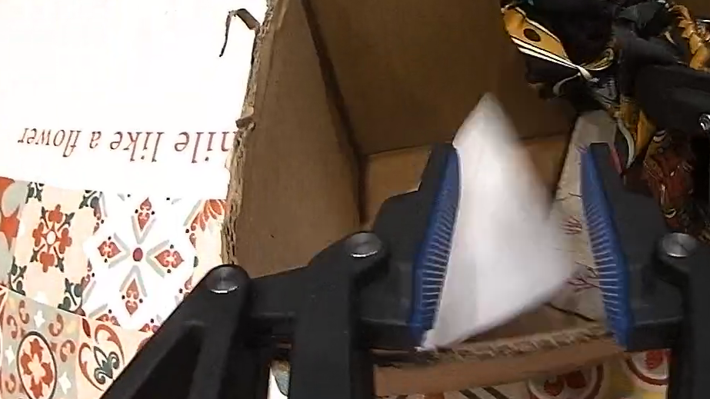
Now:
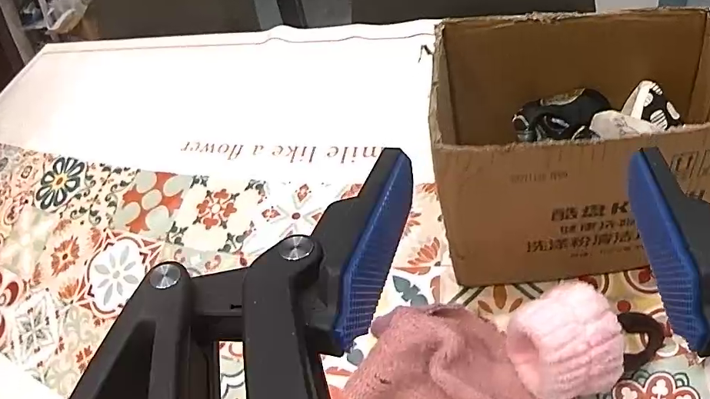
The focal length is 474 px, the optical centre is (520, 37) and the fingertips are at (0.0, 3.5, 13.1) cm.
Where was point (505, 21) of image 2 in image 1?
out of view
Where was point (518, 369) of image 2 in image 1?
out of view
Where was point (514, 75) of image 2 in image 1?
[442, 32]
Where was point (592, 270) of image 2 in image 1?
[578, 359]
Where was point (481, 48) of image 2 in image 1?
out of view
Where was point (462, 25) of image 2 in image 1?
out of view
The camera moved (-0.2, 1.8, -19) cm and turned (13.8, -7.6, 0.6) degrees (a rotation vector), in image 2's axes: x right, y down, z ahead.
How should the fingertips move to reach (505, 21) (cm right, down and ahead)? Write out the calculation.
Match in image 1: out of view, so can't triangulate
Depth by eye ≈ 37.4 cm
Right of the camera = (x - centre x) · depth / focal length = (505 - 520) · 37.4 / 474 = -1.2 cm
Down from the camera = (y - centre y) · depth / focal length = (21 - 37) · 37.4 / 474 = -1.3 cm
From the fingertips = (right, down, depth) - fingertips = (-1.2, -1.3, 37.4) - (0.0, 3.5, 13.1) = (-1.2, -4.8, 24.3) cm
Between the fingers? no
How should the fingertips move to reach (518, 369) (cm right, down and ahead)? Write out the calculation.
Match in image 1: out of view, so can't triangulate
Depth by eye ≈ 26.0 cm
Right of the camera ≈ -0.1 cm
Down from the camera ≈ 22.2 cm
From the fingertips = (right, down, depth) - fingertips = (-0.1, 22.2, 26.0) - (0.0, 3.5, 13.1) = (-0.1, 18.7, 12.9) cm
Between the fingers? no
